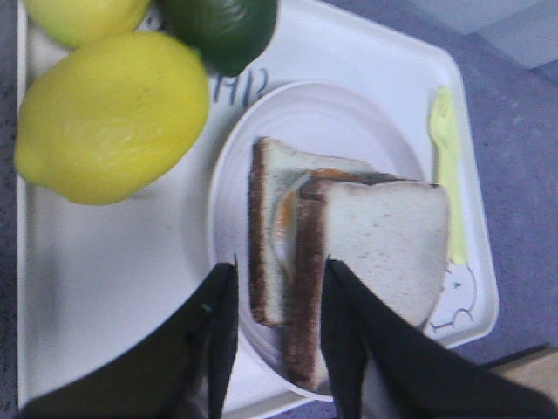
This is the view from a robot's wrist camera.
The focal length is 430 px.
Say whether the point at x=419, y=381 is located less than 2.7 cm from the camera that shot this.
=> No.
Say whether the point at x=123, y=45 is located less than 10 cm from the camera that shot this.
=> No.
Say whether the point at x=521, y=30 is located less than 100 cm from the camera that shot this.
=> Yes.
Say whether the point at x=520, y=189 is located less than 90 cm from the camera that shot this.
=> Yes.
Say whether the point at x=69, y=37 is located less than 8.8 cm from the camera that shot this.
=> No.
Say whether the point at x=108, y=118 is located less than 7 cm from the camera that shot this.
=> No.
